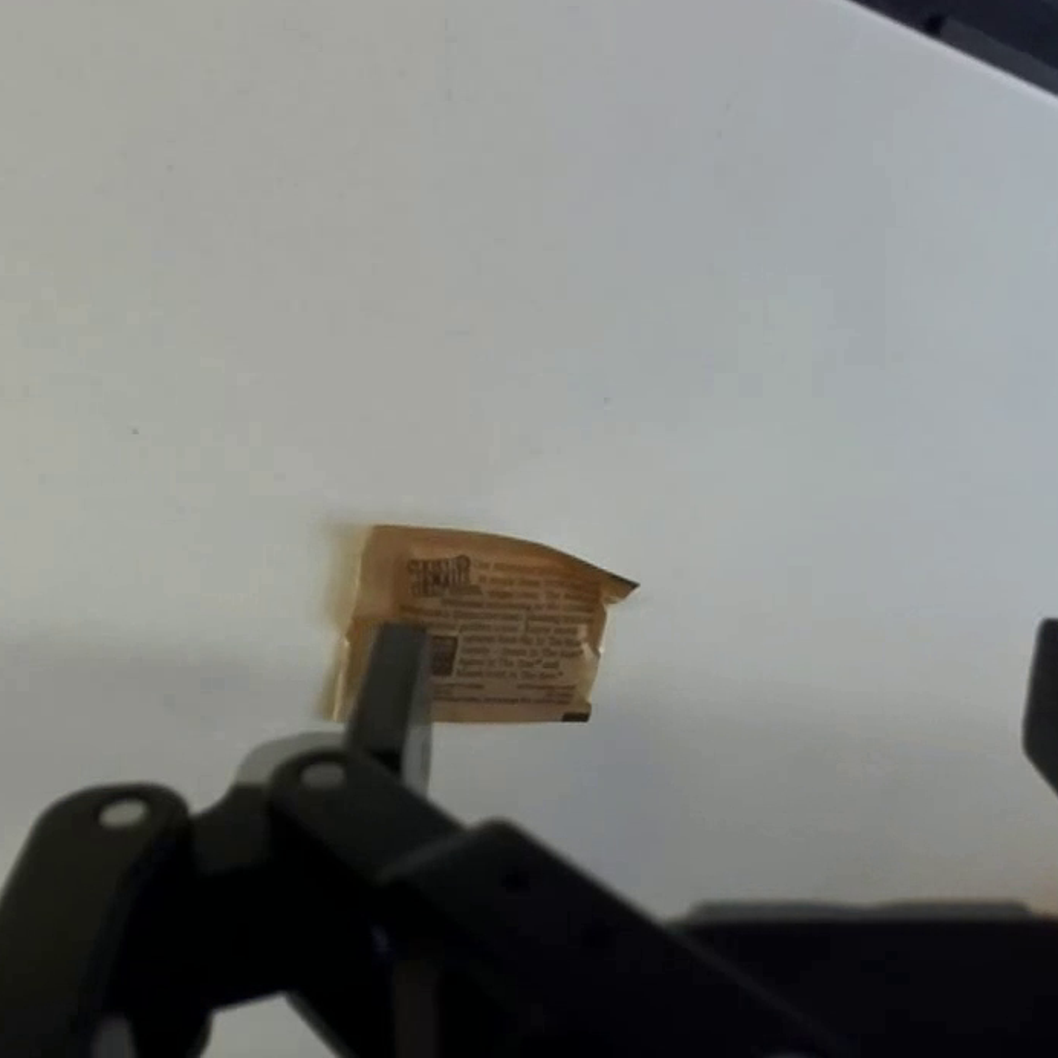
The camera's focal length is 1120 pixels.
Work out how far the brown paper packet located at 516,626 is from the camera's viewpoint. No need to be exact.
Approximately 26cm.
